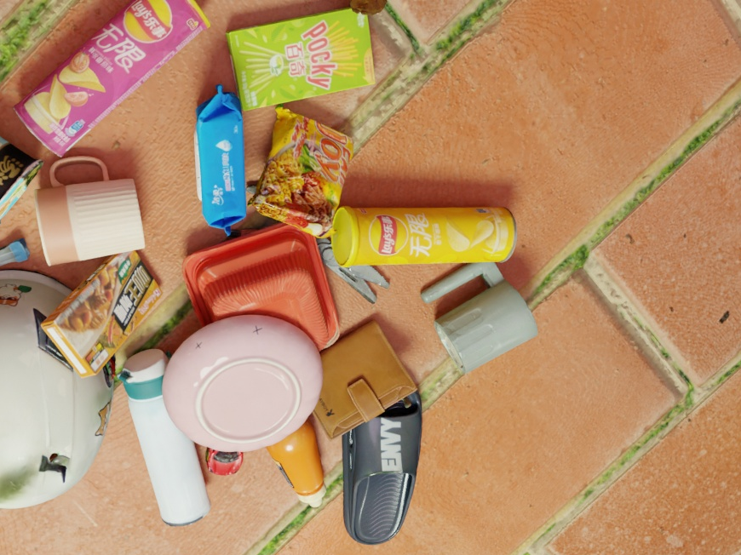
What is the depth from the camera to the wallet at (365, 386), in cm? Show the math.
Edges: (313, 414), (400, 360)
Actual size parallel to the image plane: about 12.9 cm
Size in pixels = sqrt((400 - 313)^2 + (414 - 360)^2) = 102 px
Focal length: about 780 px
Distance from the camera = focal length * actual size / size in pixels = 780 * 12.9 / 102 = 98.6 cm
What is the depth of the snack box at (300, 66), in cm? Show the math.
Edges: (234, 72), (371, 45)
Actual size parallel to the image plane: about 15.5 cm
Size in pixels = sqrt((371 - 234)^2 + (72 - 45)^2) = 140 px
Distance from the camera = focal length * actual size / size in pixels = 780 * 15.5 / 140 = 86.4 cm
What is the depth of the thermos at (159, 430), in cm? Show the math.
Edges: (140, 352), (192, 523)
Actual size parallel to the image plane: about 22.3 cm
Size in pixels = sqrt((192 - 140)^2 + (523 - 352)^2) = 179 px
Distance from the camera = focal length * actual size / size in pixels = 780 * 22.3 / 179 = 97.2 cm
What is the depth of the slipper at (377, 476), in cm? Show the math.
Edges: (388, 407), (387, 540)
Actual size parallel to the image plane: about 17.8 cm
Size in pixels = sqrt((388 - 387)^2 + (540 - 407)^2) = 133 px
Distance from the camera = focal length * actual size / size in pixels = 780 * 17.8 / 133 = 104.4 cm
